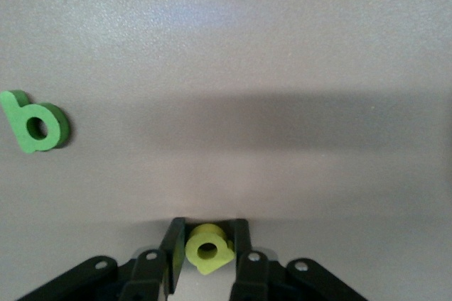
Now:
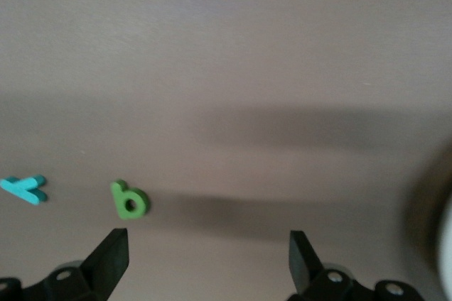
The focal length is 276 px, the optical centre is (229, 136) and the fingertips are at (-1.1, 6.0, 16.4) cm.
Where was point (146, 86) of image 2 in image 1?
out of view
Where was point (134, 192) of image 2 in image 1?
[41, 106]
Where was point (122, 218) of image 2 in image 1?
[26, 151]
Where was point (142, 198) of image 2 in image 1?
[55, 116]
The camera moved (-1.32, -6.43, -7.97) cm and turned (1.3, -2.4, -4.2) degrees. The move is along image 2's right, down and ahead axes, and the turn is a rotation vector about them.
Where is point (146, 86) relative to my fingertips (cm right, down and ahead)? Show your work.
Same point in image 1: out of view, so can't triangulate
Depth by eye ~ 20.7 cm
Right of the camera = (x - centre x) * depth / focal length = (146 - 229) * 20.7 / 276 = -6.2 cm
Down from the camera = (y - centre y) * depth / focal length = (86 - 136) * 20.7 / 276 = -3.8 cm
Offset = (right, down, depth) - fingertips = (-6.2, -3.8, 20.7) - (-1.1, 6.0, 16.4) = (-5.1, -9.8, 4.3) cm
Would closing now pinch that exact spot? no
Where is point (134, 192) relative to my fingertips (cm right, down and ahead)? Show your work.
Same point in image 1: (41, 106)
Lens distortion: small
Corrected for the turn = (41, 106) rotated by (-1.3, 2.4, 4.2) degrees = (60, 100)
Disparity in y = 100 - 192 = -92 px
Pixels from centre = 100 - 136 = -36 px
Depth = (focal length * move down - pixels from centre * move ahead) / disparity = (276 * (-6.43) - (-36) * (-7.97)) / (-92) = (-1774.68 - 286.92) / (-92) = -2061.6 / (-92) = 22.4 cm
Right of the camera = (x - centre x) * depth / focal length = (134 - 229) * 22.4 / 276 = -7.7 cm
Down from the camera = (y - centre y) * depth / focal length = (192 - 136) * 22.4 / 276 = 4.5 cm
Offset = (right, down, depth) - fingertips = (-7.7, 4.5, 22.4) - (-1.1, 6.0, 16.4) = (-6.6, -1.5, 6.0) cm
Would closing now pinch that exact spot? no
